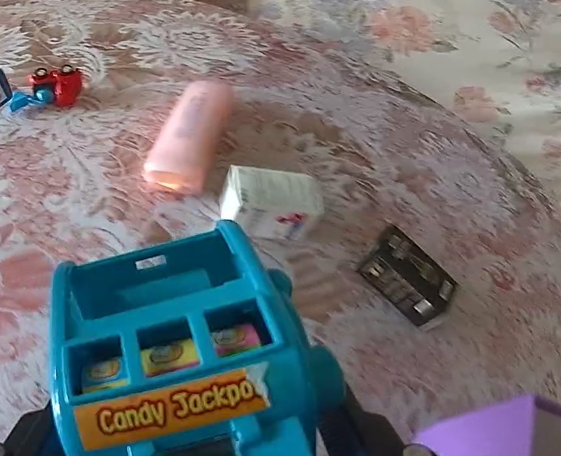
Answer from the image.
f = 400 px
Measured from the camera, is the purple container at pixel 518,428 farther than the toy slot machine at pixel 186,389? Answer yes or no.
yes
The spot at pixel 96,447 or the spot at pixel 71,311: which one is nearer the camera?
the spot at pixel 96,447
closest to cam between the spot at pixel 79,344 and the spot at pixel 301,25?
the spot at pixel 79,344
